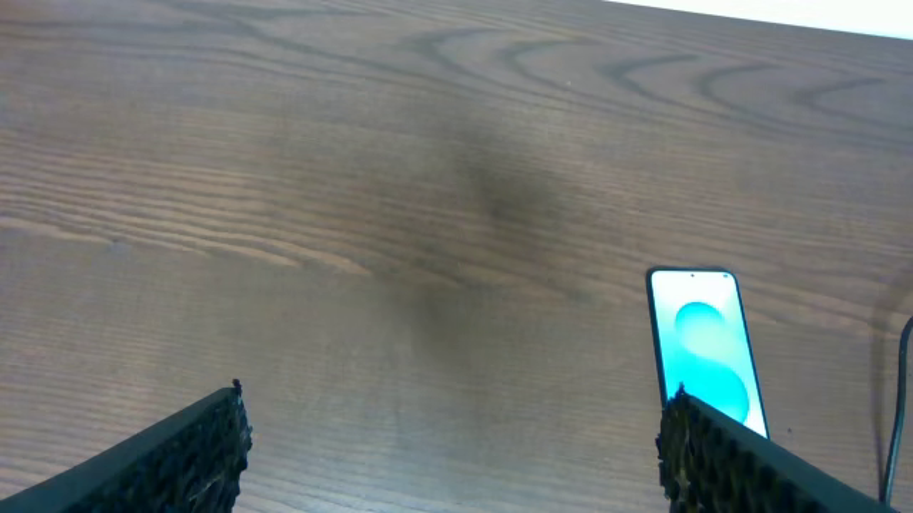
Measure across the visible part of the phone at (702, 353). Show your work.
Real size ≈ 7.8 cm
Endpoints: (657, 362), (750, 345)
Apparent size = √((750 − 657)² + (362 − 345)²) = 95 px
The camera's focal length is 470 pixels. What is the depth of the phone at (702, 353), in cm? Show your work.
Depth = focal length × real size ÷ apparent size = 470 × 7.8 ÷ 95 = 38.6 cm
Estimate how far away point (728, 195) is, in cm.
42.7
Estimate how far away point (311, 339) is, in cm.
35.9
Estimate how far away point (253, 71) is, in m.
0.452
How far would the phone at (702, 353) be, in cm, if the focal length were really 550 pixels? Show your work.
Depth = focal length × real size ÷ apparent size = 550 × 7.8 ÷ 95 = 45.2 cm
